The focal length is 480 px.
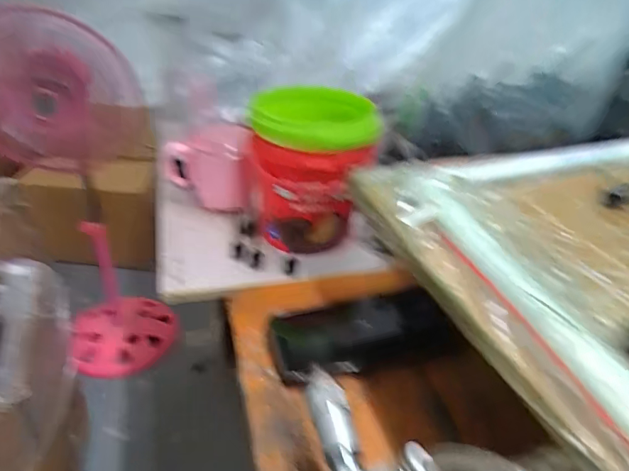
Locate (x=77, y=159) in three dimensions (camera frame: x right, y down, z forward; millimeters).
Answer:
(-530, -169, 1064)

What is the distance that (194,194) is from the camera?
624mm

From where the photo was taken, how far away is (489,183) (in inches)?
14.35

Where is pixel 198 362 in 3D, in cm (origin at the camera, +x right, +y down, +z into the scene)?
(-32.2, 35.3, 132.1)

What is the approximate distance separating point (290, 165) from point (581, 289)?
0.279 meters

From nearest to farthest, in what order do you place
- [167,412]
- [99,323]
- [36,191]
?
[167,412] → [99,323] → [36,191]

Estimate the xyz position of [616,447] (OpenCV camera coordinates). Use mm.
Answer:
(117, 82, 184)

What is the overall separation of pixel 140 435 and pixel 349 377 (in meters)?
0.966

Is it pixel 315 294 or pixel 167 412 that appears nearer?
pixel 315 294

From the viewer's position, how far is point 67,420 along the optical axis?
0.932 m

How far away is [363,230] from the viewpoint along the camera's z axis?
21.86 inches

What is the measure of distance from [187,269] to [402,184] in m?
0.255

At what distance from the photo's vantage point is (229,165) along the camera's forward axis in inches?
21.09

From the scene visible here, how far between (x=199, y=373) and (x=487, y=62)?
1.087 meters

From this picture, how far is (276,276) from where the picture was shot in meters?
0.502

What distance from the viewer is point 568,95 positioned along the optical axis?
53.8 centimetres

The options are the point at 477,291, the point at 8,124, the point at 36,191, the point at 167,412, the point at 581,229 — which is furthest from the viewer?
the point at 36,191

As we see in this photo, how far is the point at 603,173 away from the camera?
1.284 ft

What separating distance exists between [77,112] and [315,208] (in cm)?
70.4

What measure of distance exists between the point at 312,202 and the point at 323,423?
26.0 centimetres

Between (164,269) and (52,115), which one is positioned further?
(52,115)

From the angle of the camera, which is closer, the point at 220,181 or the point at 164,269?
the point at 164,269

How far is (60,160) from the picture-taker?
108.0 cm
